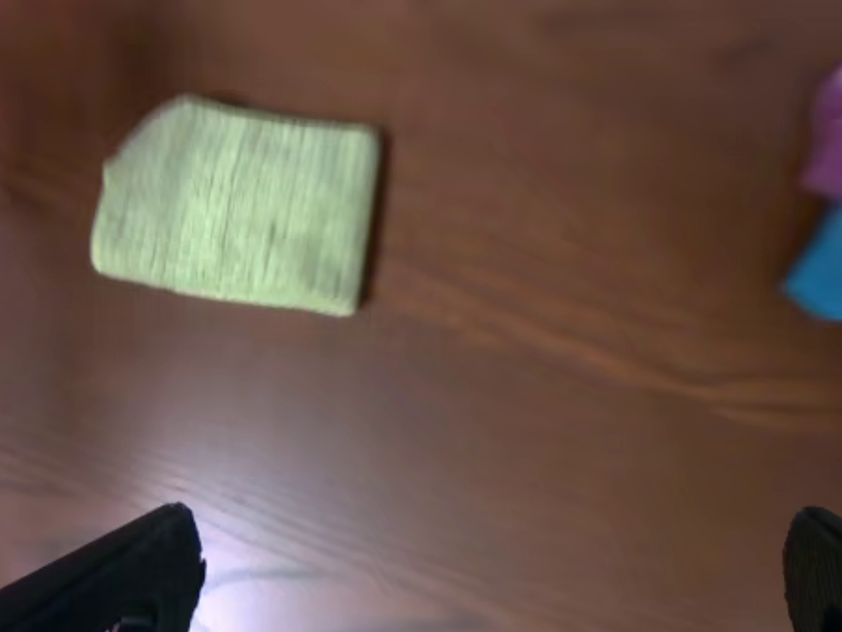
<question>What's the cloth located at (233, 215)'s width?
Options: 0.131m | 0.208m | 0.331m</question>
<answer>0.131m</answer>
<question>What's the biggest dimension of the cloth located at (233, 215)?
Options: 0.094m | 0.184m</question>
<answer>0.184m</answer>
